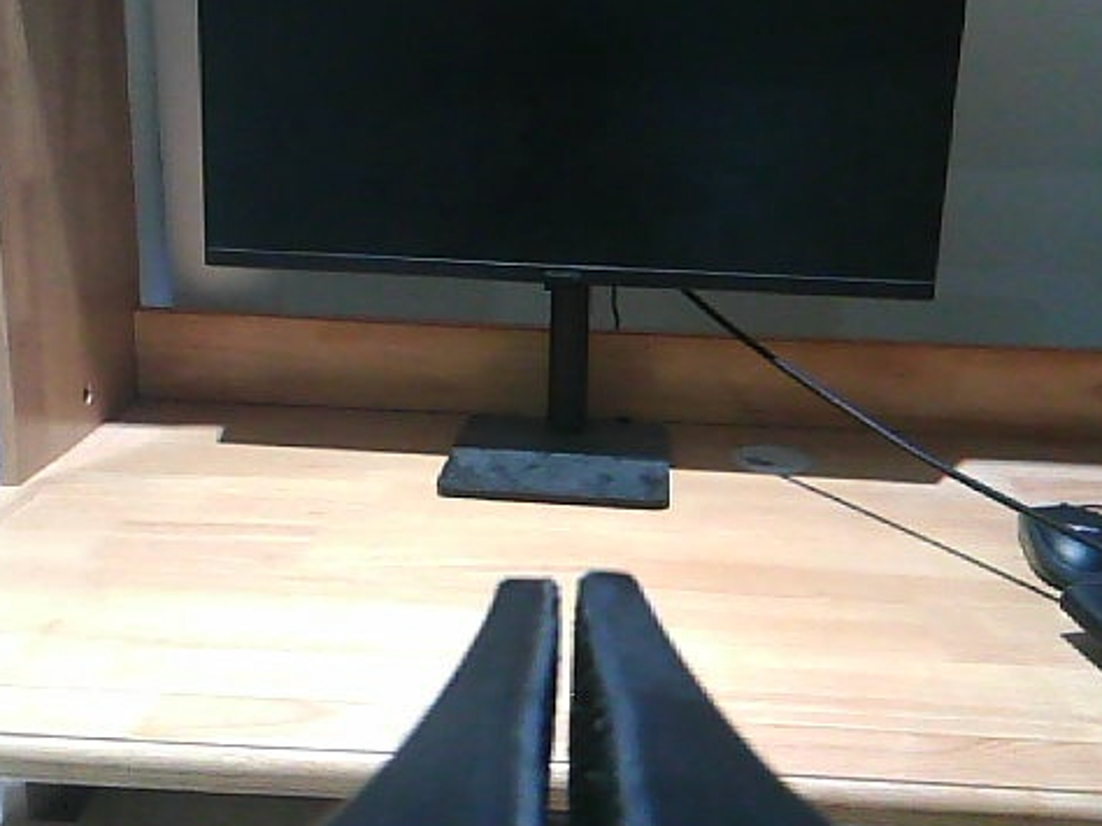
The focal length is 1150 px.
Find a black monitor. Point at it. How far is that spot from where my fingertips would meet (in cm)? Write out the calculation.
Where the fingertips would meet: pixel (572, 657), depth ≈ 12.0 cm
Black monitor: pixel (582, 59), depth ≈ 79.3 cm
Ahead = object depth − fingertip depth = 79.3 − 12.0 = 67.3 cm
Right of the fingertips ≈ 0.7 cm
Down from the fingertips ≈ -24.3 cm
Distance = √(ahead² + right² + down²) = √(67.3² + 0.7² + (-24.3)²) = 71.6 cm
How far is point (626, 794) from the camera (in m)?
0.07
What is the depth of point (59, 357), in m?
0.87
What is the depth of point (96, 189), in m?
0.87
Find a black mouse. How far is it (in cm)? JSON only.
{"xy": [1072, 550], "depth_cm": 71.5}
